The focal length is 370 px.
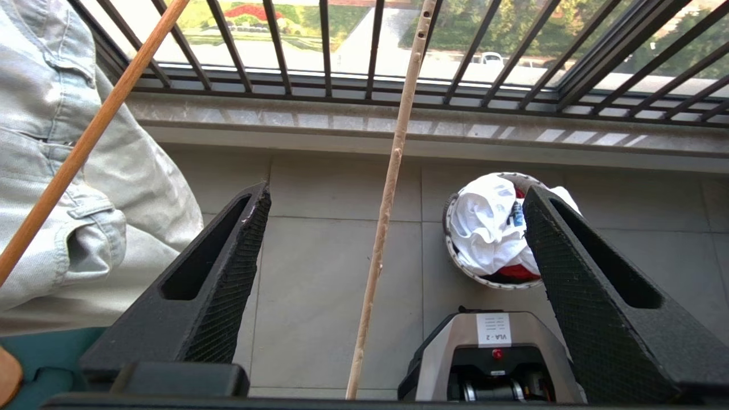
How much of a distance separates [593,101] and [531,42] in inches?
16.76

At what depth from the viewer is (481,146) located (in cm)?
130.4

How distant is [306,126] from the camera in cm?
118.7

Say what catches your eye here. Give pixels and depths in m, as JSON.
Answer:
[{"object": "pale denim garment", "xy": [144, 182], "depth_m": 0.617}, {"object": "laundry basket", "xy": [455, 250], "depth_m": 1.086}, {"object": "crumpled white T-shirt", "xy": [490, 228], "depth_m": 1.022}]

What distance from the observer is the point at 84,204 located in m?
0.39

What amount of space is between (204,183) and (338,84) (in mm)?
635

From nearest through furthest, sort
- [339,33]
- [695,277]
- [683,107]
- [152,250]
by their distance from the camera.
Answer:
[152,250] → [339,33] → [683,107] → [695,277]

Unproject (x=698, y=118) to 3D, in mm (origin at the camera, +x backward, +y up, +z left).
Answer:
(-1232, 301, -1111)

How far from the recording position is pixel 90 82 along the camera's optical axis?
1.360 ft

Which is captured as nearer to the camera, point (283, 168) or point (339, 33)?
point (339, 33)

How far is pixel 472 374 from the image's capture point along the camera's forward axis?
1.10 metres

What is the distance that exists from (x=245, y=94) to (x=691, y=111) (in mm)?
1462

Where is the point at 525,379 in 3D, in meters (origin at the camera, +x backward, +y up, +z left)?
(-1.105, -0.512, -0.481)

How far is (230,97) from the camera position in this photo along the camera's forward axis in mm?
1165

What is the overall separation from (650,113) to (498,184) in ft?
2.12

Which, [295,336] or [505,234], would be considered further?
[295,336]

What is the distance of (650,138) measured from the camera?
1.26 meters

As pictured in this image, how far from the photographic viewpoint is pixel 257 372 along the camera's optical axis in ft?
4.14
